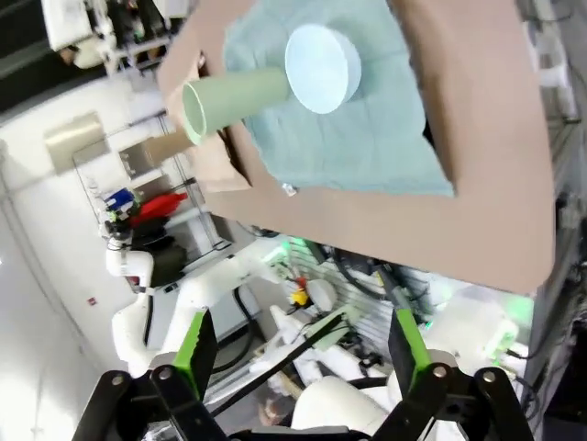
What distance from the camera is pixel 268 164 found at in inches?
25.84

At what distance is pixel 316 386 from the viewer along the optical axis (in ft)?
1.534

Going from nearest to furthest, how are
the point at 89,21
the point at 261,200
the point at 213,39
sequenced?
1. the point at 213,39
2. the point at 261,200
3. the point at 89,21

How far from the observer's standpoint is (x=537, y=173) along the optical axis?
0.266m

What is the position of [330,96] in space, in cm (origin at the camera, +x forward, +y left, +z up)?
(37.5, -3.9, 15.7)

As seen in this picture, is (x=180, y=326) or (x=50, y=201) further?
(x=50, y=201)

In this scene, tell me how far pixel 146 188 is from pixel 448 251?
15.151ft

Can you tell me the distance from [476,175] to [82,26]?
3533 millimetres

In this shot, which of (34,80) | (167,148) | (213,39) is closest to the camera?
(213,39)

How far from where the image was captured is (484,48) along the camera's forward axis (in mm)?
251

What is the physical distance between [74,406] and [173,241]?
2650 millimetres

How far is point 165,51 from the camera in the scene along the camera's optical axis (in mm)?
3172

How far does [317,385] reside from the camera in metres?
0.469

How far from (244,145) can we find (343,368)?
2.799ft

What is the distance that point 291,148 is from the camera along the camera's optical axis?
591 millimetres

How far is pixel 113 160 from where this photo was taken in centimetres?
403.9

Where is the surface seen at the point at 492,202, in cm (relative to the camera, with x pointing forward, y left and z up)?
(32.8, -21.6, 2.8)

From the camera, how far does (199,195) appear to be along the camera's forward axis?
468.7 cm

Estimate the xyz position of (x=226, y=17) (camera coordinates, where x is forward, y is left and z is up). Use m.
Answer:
(0.560, 0.142, 0.415)

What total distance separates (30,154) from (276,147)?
459.9 cm

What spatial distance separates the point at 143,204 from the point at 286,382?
3025 mm

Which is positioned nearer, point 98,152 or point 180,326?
point 180,326

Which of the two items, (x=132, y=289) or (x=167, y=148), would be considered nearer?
(x=167, y=148)
